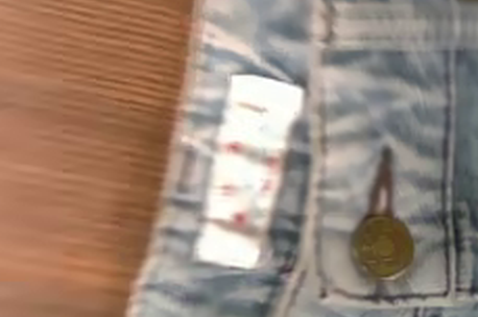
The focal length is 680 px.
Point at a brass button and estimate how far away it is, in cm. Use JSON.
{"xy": [380, 238], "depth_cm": 19.7}
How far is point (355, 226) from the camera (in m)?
0.196
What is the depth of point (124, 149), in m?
0.181
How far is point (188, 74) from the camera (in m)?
0.179
